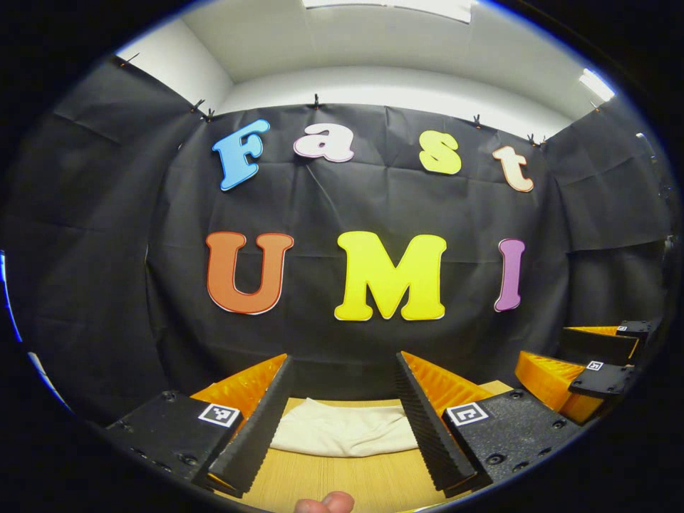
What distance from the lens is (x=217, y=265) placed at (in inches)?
25.55

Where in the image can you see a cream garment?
(342, 434)

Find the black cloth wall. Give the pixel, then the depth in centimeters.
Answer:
(350,342), 62.4 centimeters

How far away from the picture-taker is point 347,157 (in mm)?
719

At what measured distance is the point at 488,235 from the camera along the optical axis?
25.59 inches

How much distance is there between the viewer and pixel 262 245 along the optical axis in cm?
66.6

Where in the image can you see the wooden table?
(336, 484)

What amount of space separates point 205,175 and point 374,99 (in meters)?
0.79

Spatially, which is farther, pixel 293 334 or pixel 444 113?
pixel 444 113

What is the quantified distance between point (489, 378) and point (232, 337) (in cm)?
92.6

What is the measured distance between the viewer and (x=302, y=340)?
623mm

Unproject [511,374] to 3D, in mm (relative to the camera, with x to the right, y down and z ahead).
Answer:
(674, 534, 602)

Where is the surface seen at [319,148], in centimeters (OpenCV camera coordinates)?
(-8.1, -43.1, 71.7)

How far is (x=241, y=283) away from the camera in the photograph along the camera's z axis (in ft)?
2.13

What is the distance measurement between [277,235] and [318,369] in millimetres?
481

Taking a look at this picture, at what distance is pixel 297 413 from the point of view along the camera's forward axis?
1.627 ft

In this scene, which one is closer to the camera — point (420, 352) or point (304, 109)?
point (420, 352)

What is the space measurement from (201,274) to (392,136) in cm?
87.8

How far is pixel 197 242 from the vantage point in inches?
25.59
